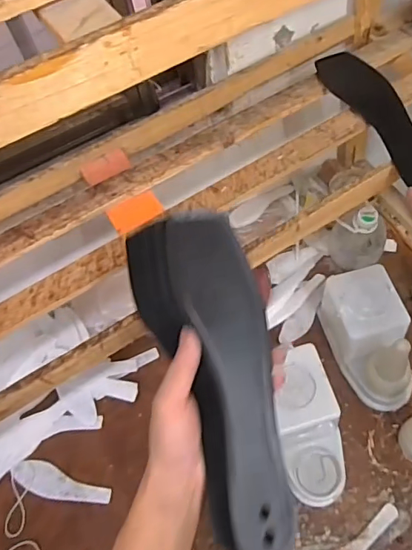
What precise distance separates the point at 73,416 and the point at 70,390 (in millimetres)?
45

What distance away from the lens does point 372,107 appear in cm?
61.7

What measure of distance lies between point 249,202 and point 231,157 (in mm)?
102

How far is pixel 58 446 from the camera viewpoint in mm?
807

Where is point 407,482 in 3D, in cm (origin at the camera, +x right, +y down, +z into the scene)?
(29.6, 30.3, 70.2)

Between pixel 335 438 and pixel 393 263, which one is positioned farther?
pixel 393 263

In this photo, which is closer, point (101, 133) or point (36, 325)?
point (101, 133)

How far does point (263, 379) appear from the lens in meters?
0.40

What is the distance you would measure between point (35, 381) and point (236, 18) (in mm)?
387

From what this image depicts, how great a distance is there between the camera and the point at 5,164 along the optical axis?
2.435ft

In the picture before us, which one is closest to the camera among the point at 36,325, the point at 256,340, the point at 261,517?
the point at 261,517

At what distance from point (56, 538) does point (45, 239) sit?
0.46m

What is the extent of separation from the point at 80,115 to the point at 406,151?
19.31 inches

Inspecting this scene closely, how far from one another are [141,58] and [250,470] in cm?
30.5

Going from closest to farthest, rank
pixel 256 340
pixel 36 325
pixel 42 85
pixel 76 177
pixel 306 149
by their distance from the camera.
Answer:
pixel 42 85
pixel 256 340
pixel 306 149
pixel 76 177
pixel 36 325

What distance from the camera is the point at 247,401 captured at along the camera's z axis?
39.1 centimetres

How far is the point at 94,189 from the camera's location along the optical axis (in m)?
0.62

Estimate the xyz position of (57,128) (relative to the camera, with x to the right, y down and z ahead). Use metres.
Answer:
(-0.228, -0.227, 0.756)

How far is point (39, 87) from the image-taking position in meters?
0.29

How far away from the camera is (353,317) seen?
717 millimetres

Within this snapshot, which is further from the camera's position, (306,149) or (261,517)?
(306,149)

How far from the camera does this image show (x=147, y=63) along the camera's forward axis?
1.010 ft

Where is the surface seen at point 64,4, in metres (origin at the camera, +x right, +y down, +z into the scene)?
(-0.094, -0.181, 0.324)
